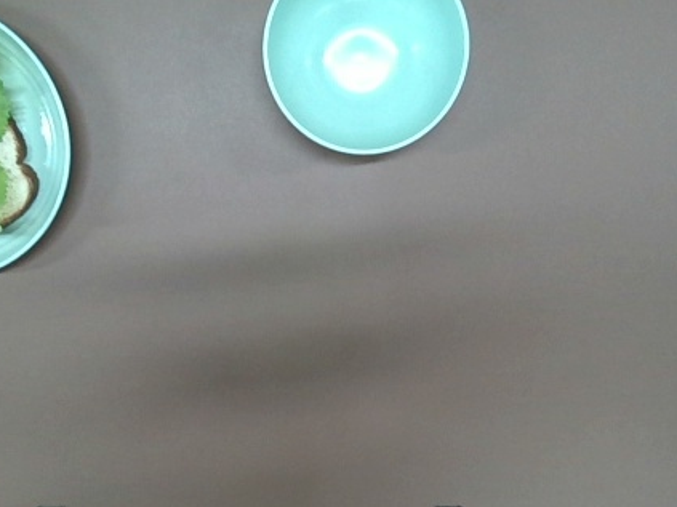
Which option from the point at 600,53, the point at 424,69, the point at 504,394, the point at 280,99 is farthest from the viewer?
the point at 504,394

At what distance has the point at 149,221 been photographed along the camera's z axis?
47.2 centimetres

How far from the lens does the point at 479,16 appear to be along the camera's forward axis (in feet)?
1.546

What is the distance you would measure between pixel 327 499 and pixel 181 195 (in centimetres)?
28.2

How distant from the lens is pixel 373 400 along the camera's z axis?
51.0 centimetres

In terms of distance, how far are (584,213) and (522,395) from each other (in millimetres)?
156

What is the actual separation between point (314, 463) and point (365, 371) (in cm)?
9.1

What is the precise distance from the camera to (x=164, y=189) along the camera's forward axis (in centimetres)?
46.9

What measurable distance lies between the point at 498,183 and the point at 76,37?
334 mm

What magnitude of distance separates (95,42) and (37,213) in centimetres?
13.3

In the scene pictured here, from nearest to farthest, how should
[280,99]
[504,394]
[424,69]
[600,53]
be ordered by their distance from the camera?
1. [280,99]
2. [424,69]
3. [600,53]
4. [504,394]

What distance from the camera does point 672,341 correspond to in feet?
1.721

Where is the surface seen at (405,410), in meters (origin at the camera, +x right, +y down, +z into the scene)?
(0.055, 0.130, 0.513)

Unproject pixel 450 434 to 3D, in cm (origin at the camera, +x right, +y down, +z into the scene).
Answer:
(9.3, 15.2, 52.0)

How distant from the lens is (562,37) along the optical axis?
0.479 m

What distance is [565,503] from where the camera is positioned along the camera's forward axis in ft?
1.770

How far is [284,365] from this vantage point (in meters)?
0.499

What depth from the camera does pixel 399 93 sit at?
457 millimetres

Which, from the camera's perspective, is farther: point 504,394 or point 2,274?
point 504,394

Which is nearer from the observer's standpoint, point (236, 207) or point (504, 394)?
point (236, 207)

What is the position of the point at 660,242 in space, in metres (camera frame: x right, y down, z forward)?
(0.254, -0.008, 0.510)

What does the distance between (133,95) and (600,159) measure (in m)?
0.358

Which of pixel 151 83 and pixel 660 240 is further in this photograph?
pixel 660 240
